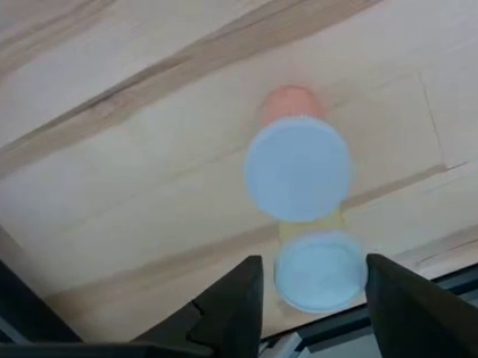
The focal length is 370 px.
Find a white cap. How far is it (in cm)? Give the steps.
Pixel: (320, 267)
Opposite edges: (274, 278), (366, 267)
Size in the image = √((366 − 274)² + (278 − 267)²) = 93 px
Real size ≈ 2.5 cm
Distance = focal length × real size ÷ size in the image = 370 × 2.5 ÷ 93 = 9.9 cm
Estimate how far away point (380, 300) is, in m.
0.09
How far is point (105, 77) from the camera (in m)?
0.13
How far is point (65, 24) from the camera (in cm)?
12.6
